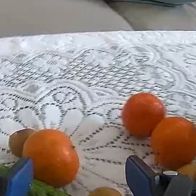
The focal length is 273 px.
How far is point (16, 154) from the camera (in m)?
0.231
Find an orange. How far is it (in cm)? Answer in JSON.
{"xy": [51, 156], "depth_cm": 18.8}
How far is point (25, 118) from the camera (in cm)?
28.0
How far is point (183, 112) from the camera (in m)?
0.306
